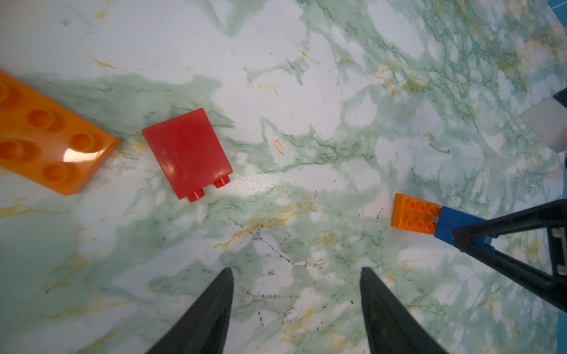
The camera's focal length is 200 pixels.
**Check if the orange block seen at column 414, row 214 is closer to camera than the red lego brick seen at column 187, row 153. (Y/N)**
N

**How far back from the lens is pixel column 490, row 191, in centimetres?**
29.2

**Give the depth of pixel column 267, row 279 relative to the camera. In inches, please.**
5.7

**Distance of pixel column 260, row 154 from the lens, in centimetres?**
14.2

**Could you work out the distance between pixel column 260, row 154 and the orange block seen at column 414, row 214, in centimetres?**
16.5

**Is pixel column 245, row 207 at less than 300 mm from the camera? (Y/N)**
Y

